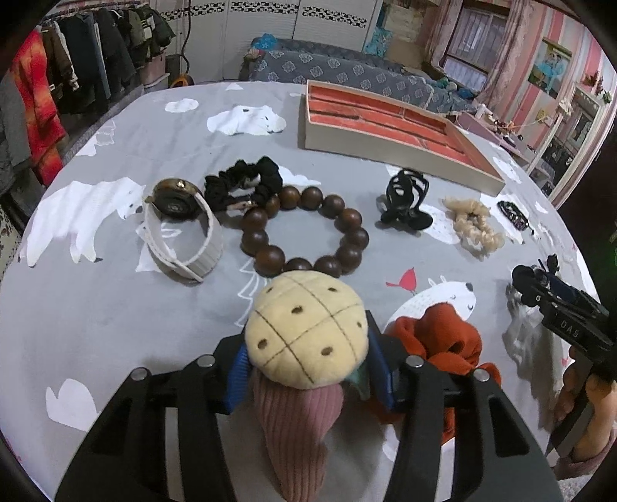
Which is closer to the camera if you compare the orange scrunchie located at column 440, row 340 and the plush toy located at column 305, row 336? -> plush toy
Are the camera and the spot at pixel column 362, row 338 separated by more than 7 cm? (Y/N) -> Y
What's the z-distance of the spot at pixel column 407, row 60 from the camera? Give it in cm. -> 243.8
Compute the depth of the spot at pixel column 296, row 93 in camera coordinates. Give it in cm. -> 38.7
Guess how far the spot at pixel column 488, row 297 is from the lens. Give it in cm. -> 17.5
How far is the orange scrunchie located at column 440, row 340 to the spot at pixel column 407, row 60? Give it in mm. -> 3996
